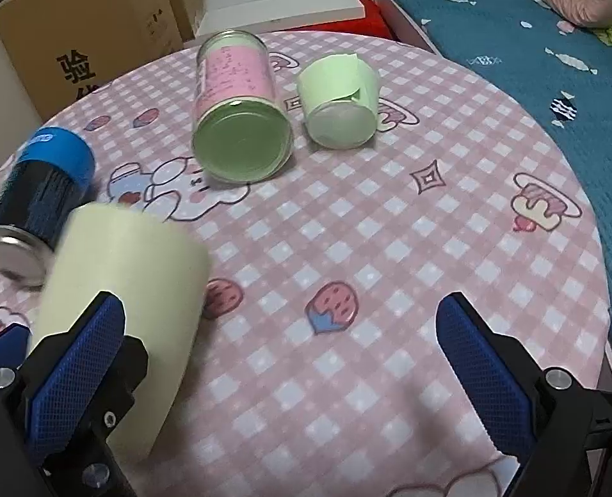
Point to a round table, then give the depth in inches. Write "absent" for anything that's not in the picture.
(440, 220), 9 in
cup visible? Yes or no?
Yes
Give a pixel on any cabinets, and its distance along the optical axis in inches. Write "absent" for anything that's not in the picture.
absent
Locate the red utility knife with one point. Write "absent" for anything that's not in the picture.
absent
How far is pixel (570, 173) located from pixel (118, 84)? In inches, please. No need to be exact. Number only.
19
